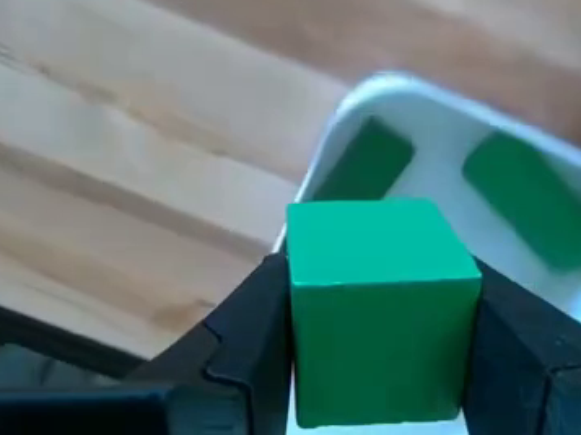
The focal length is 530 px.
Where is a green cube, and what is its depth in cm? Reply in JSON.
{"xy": [384, 276], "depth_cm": 8.3}
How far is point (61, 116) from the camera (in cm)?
24.8
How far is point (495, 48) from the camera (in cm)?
22.5
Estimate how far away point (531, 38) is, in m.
0.223
